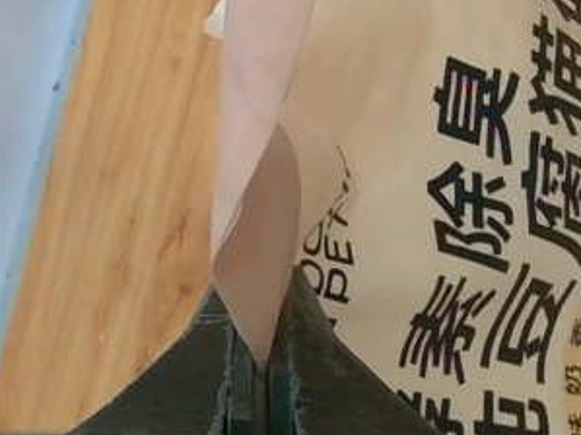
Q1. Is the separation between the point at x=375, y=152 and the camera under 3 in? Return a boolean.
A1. false

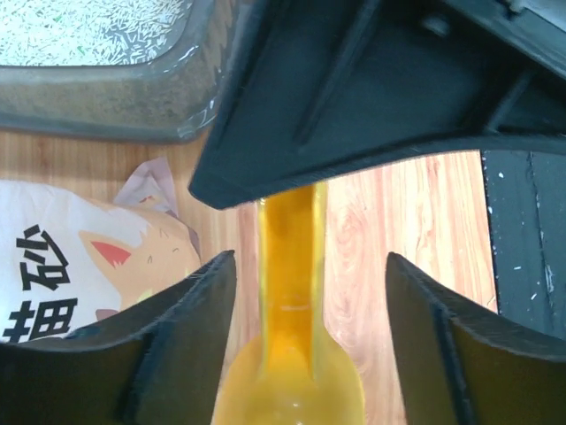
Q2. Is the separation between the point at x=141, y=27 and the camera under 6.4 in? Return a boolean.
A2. false

